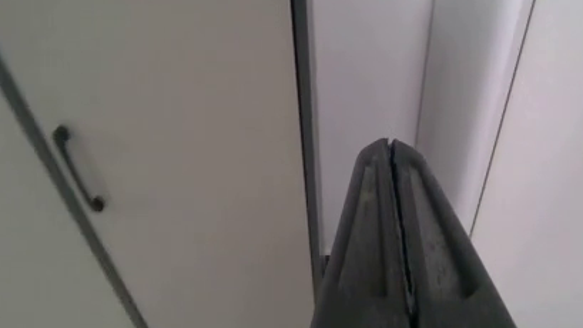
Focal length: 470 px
Operator: For this image, is the spot at (227,277) less than 80 cm away from the camera?
Robot: yes
Operator: Camera distance of the spot at (264,301)? (in cm) Number only.
Robot: 64.0
Operator: How far away from the viewer does the spot at (405,10) sit? (in cm) Number only.
Robot: 65.3
